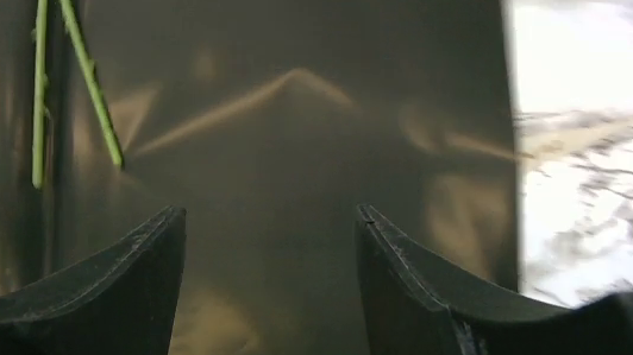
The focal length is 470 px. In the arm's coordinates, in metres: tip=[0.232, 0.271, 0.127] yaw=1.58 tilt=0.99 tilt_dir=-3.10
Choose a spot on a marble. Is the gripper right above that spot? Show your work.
Marble: at (589, 94)
Where the gripper would land: (286, 215)
Gap right in the picture ≈ 0.173 m
Gap up in the picture ≈ 0.066 m
Picture right, in the arm's axes = (cos(yaw), sin(yaw)) = (cos(1.58), sin(1.58)) = (-0.009, 1.000)
Picture up, in the arm's axes = (-sin(yaw), cos(yaw)) = (-1.000, -0.009)
Move = gap right * picture right + gap up * picture up = 0.173 * (-0.009, 1.000) + 0.066 * (-1.000, -0.009) = (-0.068, 0.172) m
Target = tip + move = (0.232, 0.271) + (-0.068, 0.172) = (0.164, 0.443) m
Distance to move = sqrt((-0.068)^2 + 0.172^2) = 0.185 m
Lined up (within 0.02 m)? 0.185 >= 0.02, so no
